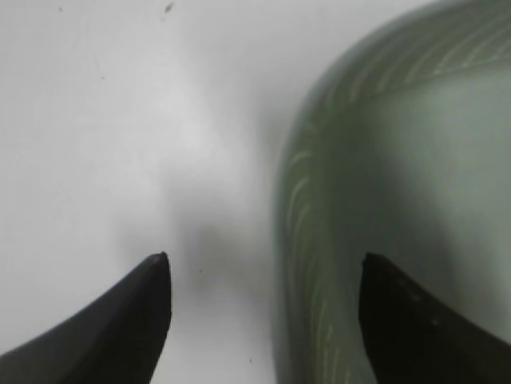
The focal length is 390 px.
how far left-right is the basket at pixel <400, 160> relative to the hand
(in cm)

5.8 centimetres to the right

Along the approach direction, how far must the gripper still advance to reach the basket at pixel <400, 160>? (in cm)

6.0 centimetres

